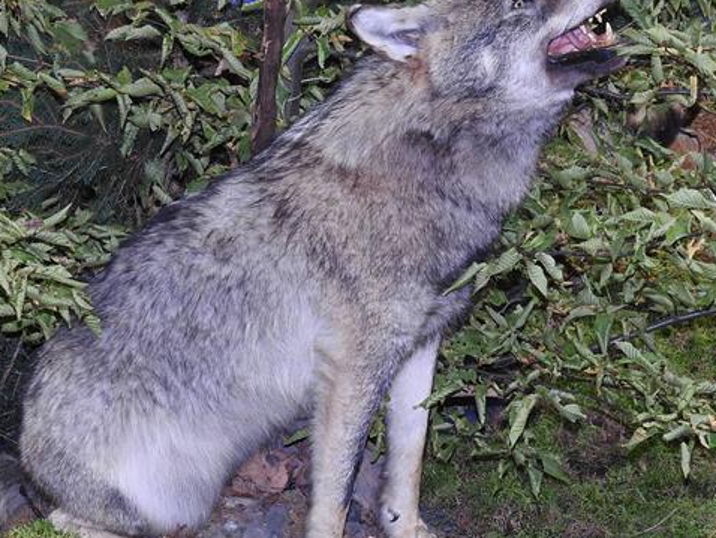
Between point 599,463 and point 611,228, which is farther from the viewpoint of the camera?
point 599,463

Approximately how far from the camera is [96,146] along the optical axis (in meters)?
4.85

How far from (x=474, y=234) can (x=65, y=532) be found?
1.81m

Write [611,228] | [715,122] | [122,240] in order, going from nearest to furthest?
[611,228]
[122,240]
[715,122]

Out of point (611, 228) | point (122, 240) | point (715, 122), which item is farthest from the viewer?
point (715, 122)

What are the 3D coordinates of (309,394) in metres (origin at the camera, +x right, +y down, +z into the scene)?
(-0.17, 0.45, 4.40)

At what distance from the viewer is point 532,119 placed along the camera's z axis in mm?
4164

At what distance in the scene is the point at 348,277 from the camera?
165 inches

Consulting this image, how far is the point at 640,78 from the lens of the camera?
4.60m

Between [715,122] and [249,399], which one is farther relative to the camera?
[715,122]

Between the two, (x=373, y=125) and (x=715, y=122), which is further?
(x=715, y=122)

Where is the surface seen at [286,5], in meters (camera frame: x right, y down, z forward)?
(-0.26, -0.98, 4.53)

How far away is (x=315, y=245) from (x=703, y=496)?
214 cm

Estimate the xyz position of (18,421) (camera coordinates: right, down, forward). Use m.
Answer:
(-1.44, 0.65, 5.22)

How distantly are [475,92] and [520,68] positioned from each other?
0.56ft

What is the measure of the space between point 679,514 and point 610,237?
147 centimetres

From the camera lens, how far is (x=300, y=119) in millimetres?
4462

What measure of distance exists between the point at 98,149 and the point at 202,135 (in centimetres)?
45

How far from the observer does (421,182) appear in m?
4.20

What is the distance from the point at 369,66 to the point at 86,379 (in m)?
1.49

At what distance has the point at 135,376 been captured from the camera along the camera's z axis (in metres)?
4.36

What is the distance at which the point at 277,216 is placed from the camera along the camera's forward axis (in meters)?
4.26

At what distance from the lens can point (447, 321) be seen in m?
4.45
